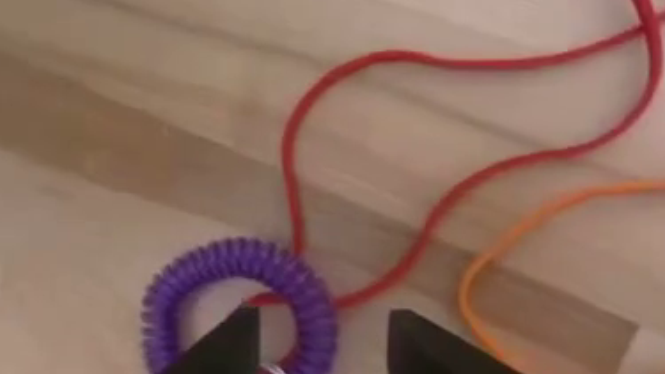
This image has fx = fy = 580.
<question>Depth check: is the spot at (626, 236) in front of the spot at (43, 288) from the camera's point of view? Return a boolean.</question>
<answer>true</answer>
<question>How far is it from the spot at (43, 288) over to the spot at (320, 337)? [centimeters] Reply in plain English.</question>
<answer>It comes to 8 cm.</answer>
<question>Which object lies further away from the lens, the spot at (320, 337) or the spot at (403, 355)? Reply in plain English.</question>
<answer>That's the spot at (320, 337).</answer>
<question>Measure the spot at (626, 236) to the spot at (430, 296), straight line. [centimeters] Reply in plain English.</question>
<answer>Approximately 4 cm.</answer>
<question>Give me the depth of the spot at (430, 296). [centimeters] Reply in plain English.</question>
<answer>13 cm.</answer>
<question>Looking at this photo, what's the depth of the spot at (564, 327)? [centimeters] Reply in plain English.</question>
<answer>Estimated at 13 cm.</answer>
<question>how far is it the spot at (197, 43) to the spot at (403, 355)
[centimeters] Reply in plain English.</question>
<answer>Around 9 cm.</answer>
